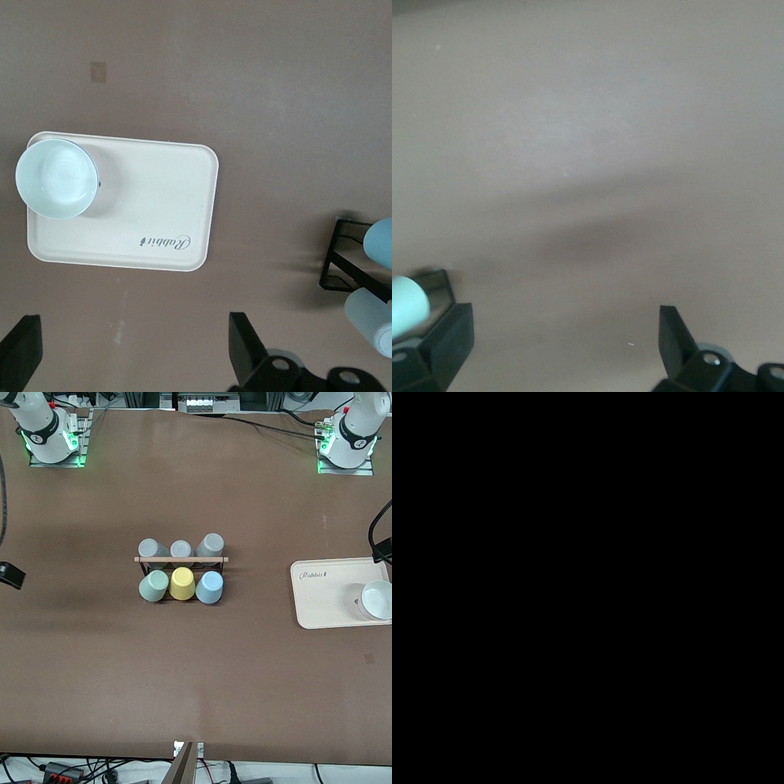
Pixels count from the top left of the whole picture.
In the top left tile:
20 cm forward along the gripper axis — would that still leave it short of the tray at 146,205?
Yes
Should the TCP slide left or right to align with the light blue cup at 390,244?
Right
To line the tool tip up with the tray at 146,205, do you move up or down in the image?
Up
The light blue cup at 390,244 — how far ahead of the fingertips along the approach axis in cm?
26.4 cm
